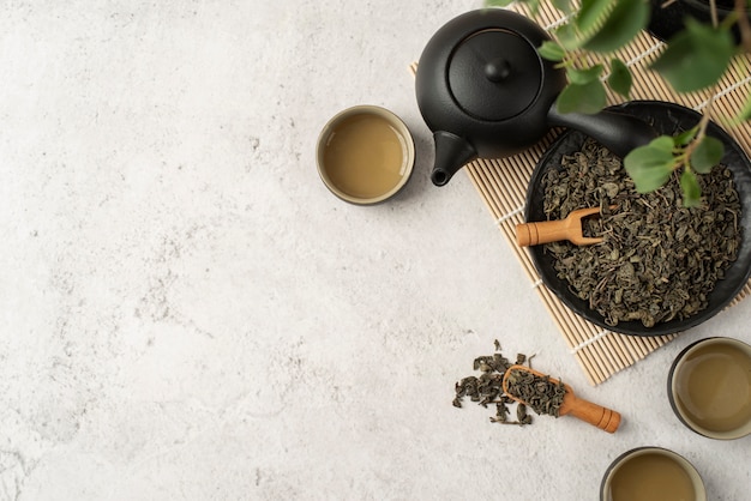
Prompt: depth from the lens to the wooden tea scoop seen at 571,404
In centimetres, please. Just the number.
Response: 79.9

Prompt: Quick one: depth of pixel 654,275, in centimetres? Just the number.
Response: 74.9

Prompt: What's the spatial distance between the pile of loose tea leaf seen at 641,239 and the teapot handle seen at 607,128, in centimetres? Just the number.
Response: 8.2

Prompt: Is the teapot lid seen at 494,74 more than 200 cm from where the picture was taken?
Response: no

